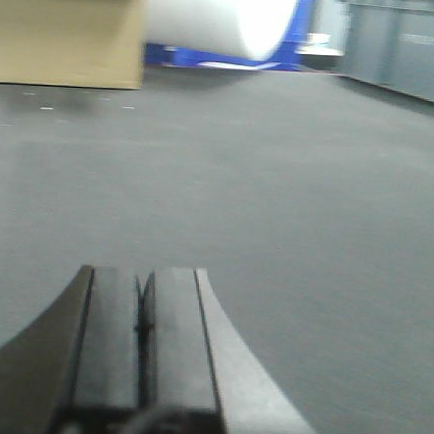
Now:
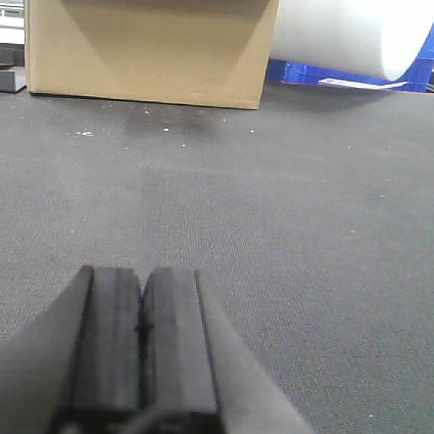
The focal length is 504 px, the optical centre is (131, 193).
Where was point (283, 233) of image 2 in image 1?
[140, 187]
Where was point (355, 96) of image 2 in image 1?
[228, 75]
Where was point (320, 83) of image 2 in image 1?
[199, 65]
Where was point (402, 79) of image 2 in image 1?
[273, 60]
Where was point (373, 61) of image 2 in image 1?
[236, 43]
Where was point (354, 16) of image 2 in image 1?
[217, 2]
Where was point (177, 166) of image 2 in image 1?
[53, 139]
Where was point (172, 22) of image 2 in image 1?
[48, 8]
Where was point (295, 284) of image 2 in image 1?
[142, 223]
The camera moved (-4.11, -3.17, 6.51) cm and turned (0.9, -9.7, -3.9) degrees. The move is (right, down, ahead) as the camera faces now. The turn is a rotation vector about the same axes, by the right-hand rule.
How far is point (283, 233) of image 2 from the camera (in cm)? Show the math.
Same point in image 1: (140, 187)
Lens distortion: small
With the camera's turn undone = (140, 187) rotated by (-0.9, 9.7, 3.9) degrees = (226, 198)
Shift in x = 226 − 283 = -57 px
Pixels from centre = 226 − 131 = 95 px
Depth = (focal length × move right − pixels from centre × move ahead) ÷ shift = (504 × (-4.11) − 95 × 6.51) ÷ (-57) = (-2071.44 − 618.45) ÷ (-57) = -2689.89 ÷ (-57) = 47.2 cm
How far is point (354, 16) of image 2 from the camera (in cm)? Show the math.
Same point in image 1: (217, 2)
Lens distortion: small
With the camera's turn undone = (217, 2) rotated by (-0.9, 9.7, 3.9) degrees = (321, 12)
Shift in x = 321 − 354 = -33 px
Pixels from centre = 321 − 131 = 190 px
Depth = (focal length × move right − pixels from centre × move ahead) ÷ shift = (504 × (-4.11) − 190 × 6.51) ÷ (-33) = (-2071.44 − 1236.9) ÷ (-33) = -3308.34 ÷ (-33) = 100.3 cm
